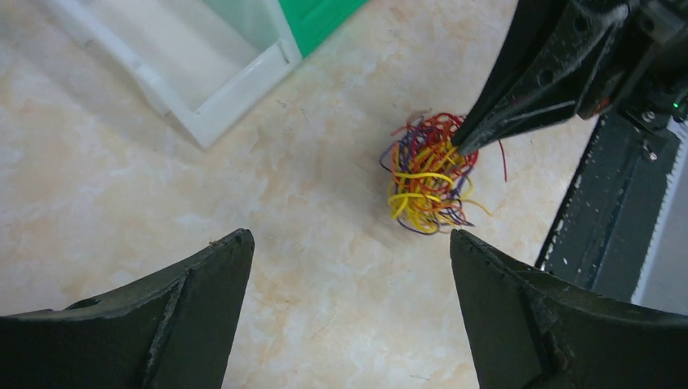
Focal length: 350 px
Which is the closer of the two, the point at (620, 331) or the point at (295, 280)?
It looks like the point at (620, 331) is nearer.

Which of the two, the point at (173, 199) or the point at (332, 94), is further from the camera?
The point at (332, 94) is further.

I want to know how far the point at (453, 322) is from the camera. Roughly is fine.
Approximately 13 in.

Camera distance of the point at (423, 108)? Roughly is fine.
It's 15 in away.

